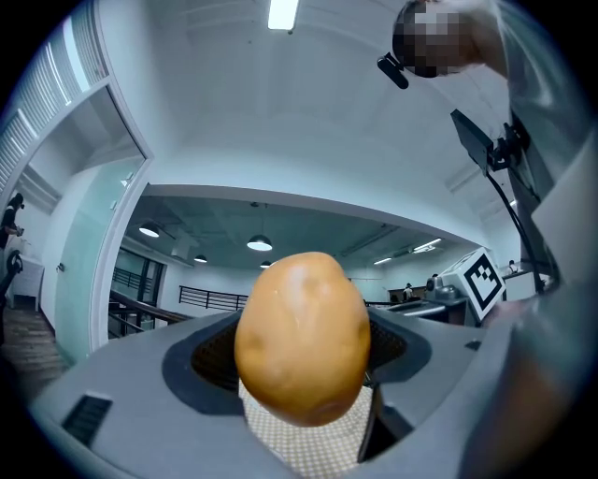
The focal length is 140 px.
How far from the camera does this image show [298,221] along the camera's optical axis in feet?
14.16

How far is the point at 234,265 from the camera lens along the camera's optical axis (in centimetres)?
636.0

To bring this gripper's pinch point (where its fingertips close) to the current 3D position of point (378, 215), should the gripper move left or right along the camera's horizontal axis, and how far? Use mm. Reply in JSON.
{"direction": "right", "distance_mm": 957}

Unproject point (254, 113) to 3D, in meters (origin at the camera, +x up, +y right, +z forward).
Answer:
(1.953, -0.680, 1.656)

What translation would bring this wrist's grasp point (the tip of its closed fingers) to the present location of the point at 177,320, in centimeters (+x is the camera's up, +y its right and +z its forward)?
(-55.3, -93.8, 68.6)

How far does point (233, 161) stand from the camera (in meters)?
1.35

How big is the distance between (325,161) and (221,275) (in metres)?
6.59

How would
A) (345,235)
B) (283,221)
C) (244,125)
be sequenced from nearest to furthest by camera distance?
(244,125)
(283,221)
(345,235)

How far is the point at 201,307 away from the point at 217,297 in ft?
3.08

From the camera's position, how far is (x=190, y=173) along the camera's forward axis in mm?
1195

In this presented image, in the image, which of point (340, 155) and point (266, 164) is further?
point (340, 155)

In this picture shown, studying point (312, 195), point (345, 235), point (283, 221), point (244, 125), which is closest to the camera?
point (312, 195)

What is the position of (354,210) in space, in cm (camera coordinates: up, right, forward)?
(34.8, 62.8, 151.8)

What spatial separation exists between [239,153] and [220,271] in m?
6.17

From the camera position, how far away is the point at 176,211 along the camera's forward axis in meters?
3.69

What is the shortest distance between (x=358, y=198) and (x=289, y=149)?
3.342ft

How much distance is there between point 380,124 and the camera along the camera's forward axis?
72.18 inches

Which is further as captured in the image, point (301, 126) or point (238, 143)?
point (301, 126)

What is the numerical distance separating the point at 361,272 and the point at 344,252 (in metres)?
1.89

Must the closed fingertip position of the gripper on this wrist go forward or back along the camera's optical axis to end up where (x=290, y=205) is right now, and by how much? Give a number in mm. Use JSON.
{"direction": "forward", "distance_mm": 1368}

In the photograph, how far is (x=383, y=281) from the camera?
24.915ft

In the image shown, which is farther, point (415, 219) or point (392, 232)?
point (392, 232)

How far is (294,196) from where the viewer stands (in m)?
1.36

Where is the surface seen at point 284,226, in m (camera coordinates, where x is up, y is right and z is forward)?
(0.493, -0.493, 4.674)

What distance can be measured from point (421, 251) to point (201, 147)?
685.7 centimetres

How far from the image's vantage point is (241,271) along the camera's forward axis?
635.8 cm

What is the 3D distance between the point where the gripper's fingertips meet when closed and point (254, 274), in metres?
6.86
